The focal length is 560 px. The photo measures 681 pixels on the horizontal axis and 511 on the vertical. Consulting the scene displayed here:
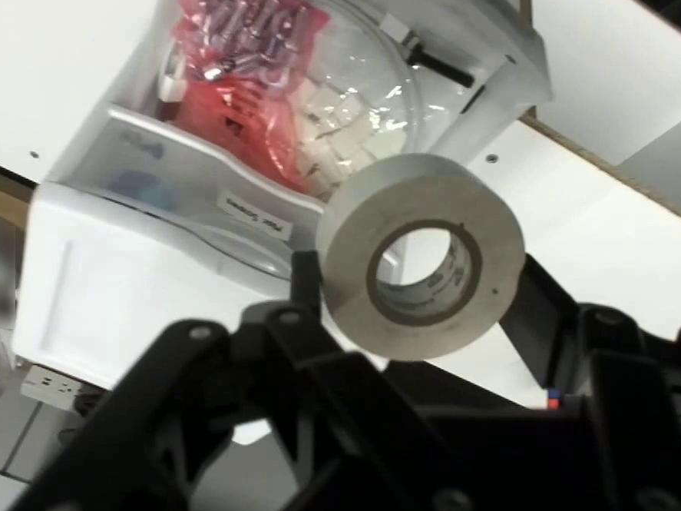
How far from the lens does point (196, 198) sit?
24.7 centimetres

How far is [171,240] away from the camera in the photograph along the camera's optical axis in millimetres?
229

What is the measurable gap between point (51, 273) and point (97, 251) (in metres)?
0.04

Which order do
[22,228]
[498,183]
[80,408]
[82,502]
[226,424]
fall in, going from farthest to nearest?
[80,408]
[22,228]
[498,183]
[226,424]
[82,502]

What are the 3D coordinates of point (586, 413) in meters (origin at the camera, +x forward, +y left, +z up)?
(0.095, -0.040, -0.026)

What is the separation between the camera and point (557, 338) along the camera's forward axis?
0.13 metres

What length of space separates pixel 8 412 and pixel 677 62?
4.200ft

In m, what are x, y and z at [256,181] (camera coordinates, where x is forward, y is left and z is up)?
(0.268, 0.041, 0.035)

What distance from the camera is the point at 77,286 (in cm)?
27.8

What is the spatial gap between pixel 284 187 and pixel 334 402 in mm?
197

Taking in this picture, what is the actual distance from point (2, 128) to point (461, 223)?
440 millimetres

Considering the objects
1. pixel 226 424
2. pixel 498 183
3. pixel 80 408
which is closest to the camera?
pixel 226 424

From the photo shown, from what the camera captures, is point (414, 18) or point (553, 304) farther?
point (414, 18)

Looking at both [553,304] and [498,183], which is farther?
[498,183]

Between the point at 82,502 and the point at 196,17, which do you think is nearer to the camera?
the point at 82,502

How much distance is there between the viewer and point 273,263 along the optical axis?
0.24 m

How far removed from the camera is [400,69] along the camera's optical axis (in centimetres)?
26.0

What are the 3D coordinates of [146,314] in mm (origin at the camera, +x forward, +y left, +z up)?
(285, 100, -31)

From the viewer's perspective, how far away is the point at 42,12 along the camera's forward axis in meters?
0.36

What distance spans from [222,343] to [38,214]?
168 millimetres

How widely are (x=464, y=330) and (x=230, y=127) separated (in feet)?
0.55

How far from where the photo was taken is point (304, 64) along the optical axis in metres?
0.26

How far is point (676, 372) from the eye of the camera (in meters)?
0.12
